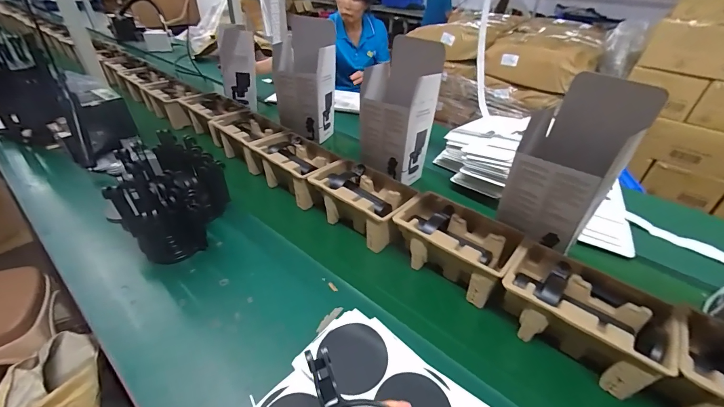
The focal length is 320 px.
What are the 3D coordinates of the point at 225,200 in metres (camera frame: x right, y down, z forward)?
(-0.333, -0.007, 0.786)

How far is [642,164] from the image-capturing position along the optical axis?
56.89 inches

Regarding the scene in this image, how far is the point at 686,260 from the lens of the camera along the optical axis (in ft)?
2.380

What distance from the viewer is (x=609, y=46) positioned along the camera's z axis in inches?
63.41

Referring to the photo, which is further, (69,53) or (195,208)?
(69,53)

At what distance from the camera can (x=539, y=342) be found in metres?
0.551

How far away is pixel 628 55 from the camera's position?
1593 mm

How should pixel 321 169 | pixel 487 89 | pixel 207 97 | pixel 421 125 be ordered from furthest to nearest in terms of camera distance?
pixel 487 89
pixel 207 97
pixel 421 125
pixel 321 169

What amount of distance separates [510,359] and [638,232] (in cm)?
54.5

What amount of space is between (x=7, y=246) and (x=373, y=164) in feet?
4.253

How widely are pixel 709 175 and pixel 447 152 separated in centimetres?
120.5

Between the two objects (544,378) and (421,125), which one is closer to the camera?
(544,378)

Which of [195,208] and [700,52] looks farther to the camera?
[700,52]

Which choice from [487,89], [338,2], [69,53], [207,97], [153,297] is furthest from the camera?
[69,53]

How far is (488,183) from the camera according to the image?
89.1 cm

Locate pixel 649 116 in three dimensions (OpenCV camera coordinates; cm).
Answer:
(50.7, -15.4, 56.9)

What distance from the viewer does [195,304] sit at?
1.914ft

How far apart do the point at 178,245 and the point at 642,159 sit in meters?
1.820

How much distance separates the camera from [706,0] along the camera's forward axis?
118.9 cm

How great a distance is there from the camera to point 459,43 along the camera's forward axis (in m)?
1.918

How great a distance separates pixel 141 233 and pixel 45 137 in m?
0.754

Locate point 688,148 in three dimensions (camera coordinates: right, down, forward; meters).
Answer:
(1.354, -0.229, 1.339)

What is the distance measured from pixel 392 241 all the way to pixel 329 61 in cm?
64.7
